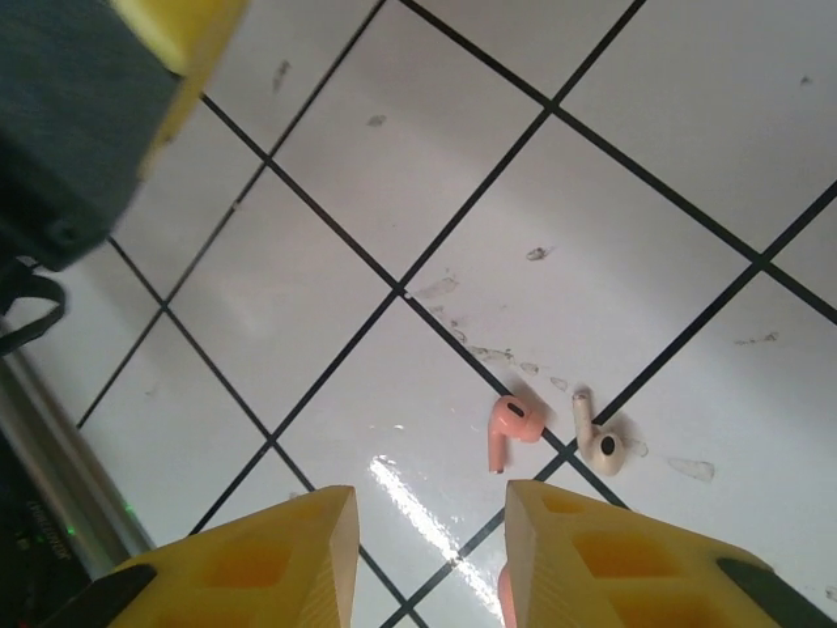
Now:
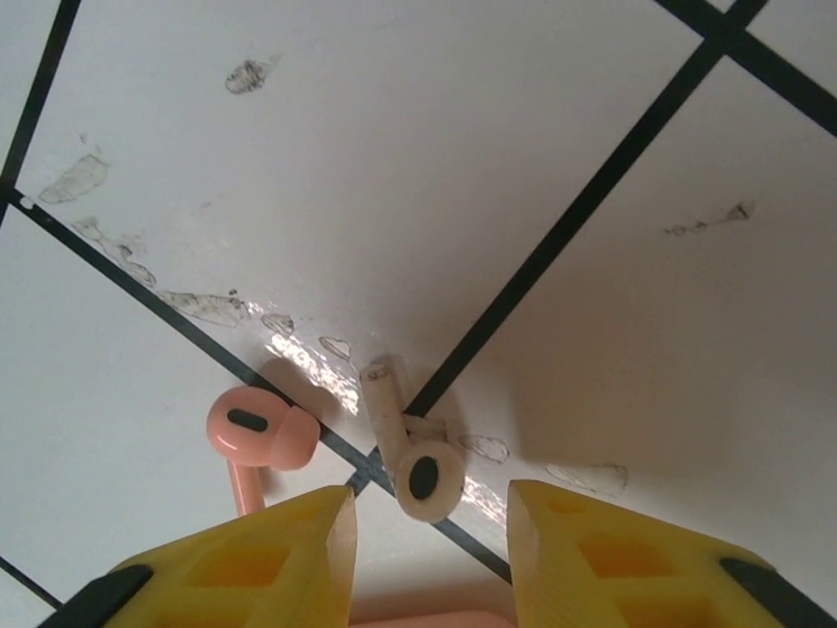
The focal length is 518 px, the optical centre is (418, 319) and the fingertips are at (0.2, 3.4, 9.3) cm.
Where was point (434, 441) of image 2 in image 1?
[611, 433]
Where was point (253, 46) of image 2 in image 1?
[543, 241]
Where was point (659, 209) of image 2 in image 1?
[732, 332]
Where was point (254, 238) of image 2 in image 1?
[525, 325]
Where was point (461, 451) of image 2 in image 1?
[621, 447]
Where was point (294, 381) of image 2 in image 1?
[531, 399]
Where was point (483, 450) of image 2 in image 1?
[633, 448]
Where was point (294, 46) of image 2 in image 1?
[564, 244]
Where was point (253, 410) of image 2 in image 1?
[518, 405]
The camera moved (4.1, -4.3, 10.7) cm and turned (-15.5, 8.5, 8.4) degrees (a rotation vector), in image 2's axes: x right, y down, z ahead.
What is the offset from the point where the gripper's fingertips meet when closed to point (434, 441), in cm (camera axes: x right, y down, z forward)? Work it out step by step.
Same point in image 1: (611, 433)
Lens distortion: small
Corrected for the turn = (611, 433) rotated by (15.5, -8.5, -8.4) degrees = (529, 267)
Parallax in y = 267 − 441 = -174 px
Pixels from centre = 267 − 319 = -52 px
Depth = (focal length × move down − pixels from centre × move ahead) / parallax = (518 × (-4.3) − (-52) × 10.7) / (-174) = (-2227.4 − (-556.4)) / (-174) = -1671 / (-174) = 9.6 cm
Right of the camera = (x − centre x) × depth / focal length = (434 − 418) × 9.6 / 518 = 0.3 cm
Down from the camera = (y − centre y) × depth / focal length = (441 − 319) × 9.6 / 518 = 2.3 cm
From the fingertips = (right, down, depth) − fingertips = (0.3, 2.3, 9.6) − (0.2, 3.4, 9.3) = (0.1, -1.1, 0.3) cm
Between the fingers? maybe
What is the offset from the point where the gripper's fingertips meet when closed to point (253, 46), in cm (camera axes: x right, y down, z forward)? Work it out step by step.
Same point in image 1: (543, 241)
Lens distortion: small
Corrected for the turn = (543, 241) rotated by (15.5, -8.5, -8.4) degrees = (447, 78)
Parallax in x = 447 − 253 = 194 px
Pixels from centre = 447 − 418 = 29 px
Depth = (focal length × move right − pixels from centre × move ahead) / parallax = (518 × 4.1 − 29 × 10.7) / 194 = (2123.8 − 310.3) / 194 = 1813.5 / 194 = 9.3 cm
Right of the camera = (x − centre x) × depth / focal length = (253 − 418) × 9.3 / 518 = -3.0 cm
Down from the camera = (y − centre y) × depth / focal length = (46 − 319) × 9.3 / 518 = -4.9 cm
From the fingertips = (right, down, depth) − fingertips = (-3.0, -4.9, 9.3) − (0.2, 3.4, 9.3) = (-3.2, -8.3, 0.0) cm
Between the fingers? no
